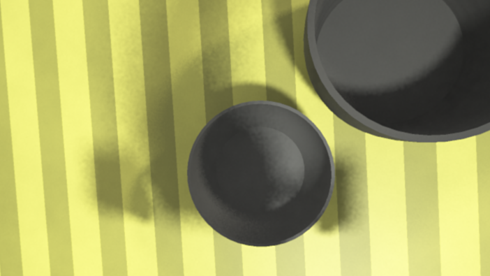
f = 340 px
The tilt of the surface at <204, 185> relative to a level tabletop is 61 deg.
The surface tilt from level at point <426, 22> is 0 deg.
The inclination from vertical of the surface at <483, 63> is 14 deg.
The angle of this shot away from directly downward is 4 deg.
